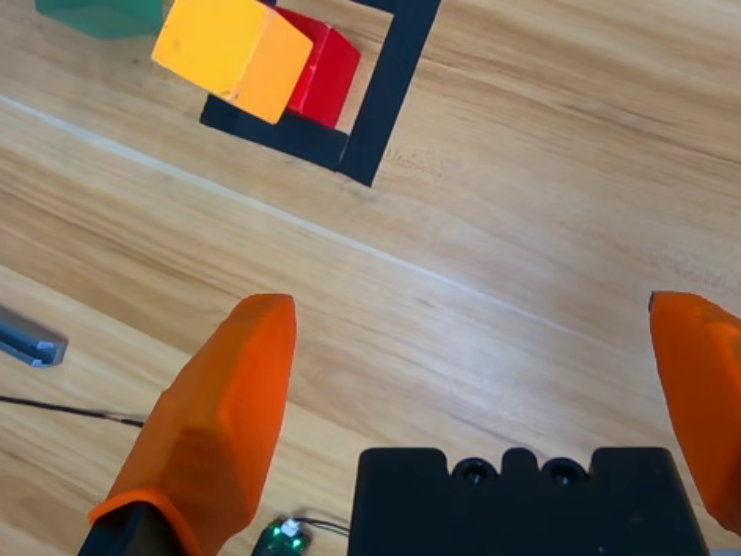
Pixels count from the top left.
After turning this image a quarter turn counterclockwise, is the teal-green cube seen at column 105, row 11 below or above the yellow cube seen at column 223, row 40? below
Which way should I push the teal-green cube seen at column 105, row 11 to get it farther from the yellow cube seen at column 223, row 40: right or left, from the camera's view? left
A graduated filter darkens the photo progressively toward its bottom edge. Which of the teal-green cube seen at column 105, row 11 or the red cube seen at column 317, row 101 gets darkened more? the red cube
